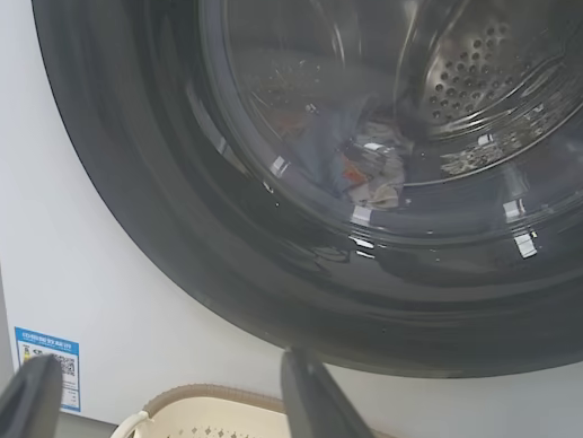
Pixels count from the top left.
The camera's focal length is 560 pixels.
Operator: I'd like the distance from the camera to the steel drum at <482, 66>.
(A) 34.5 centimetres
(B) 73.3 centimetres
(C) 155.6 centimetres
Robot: (A)
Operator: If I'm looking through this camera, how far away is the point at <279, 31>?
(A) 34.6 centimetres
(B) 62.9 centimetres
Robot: (A)
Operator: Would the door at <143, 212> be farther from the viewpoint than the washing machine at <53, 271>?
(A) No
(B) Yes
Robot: (A)
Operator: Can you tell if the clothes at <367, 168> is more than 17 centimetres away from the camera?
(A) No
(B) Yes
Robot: (B)
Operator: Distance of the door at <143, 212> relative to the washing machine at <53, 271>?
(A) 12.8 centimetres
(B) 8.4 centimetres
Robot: (A)
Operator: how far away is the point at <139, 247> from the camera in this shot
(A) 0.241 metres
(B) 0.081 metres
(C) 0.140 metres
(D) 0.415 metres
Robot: (D)
